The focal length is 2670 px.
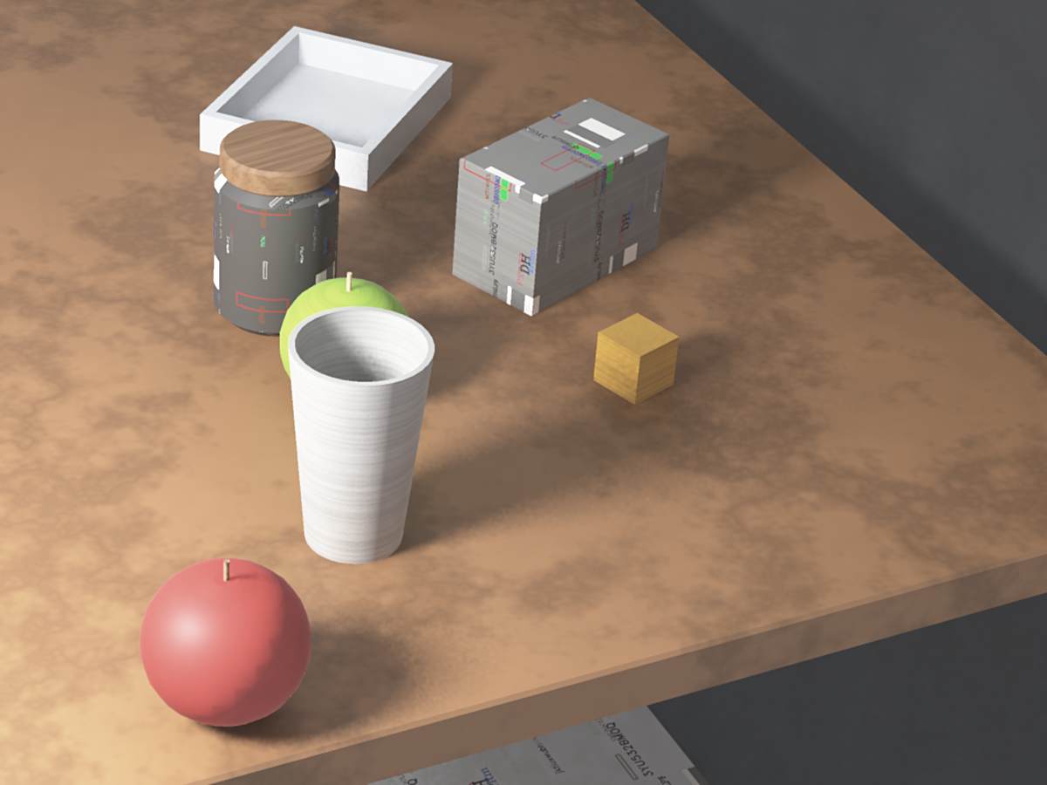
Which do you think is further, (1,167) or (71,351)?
(1,167)

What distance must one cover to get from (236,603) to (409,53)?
24.55 inches

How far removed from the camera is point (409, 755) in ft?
3.942

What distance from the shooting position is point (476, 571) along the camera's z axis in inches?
50.72

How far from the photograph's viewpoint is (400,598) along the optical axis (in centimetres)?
126.7

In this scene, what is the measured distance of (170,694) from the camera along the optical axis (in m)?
1.154

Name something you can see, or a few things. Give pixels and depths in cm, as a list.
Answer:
- jar (273, 221): 140.3 cm
- box (558, 205): 145.8 cm

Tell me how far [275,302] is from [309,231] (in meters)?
0.045

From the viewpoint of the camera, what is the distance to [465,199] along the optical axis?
1.483 m

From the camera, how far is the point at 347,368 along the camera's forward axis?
128.5 centimetres

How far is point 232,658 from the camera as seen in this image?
3.741 feet

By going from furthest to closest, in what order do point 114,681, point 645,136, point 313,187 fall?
1. point 645,136
2. point 313,187
3. point 114,681

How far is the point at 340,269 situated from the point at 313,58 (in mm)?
246

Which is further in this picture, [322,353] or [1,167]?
[1,167]

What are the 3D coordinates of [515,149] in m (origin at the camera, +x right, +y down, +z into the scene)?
(-0.005, -0.135, 1.486)

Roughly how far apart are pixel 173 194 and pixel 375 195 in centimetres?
11.9

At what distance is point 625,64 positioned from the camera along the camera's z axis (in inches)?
69.01

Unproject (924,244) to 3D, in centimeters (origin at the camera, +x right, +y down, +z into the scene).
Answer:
(25.8, -9.5, 172.0)
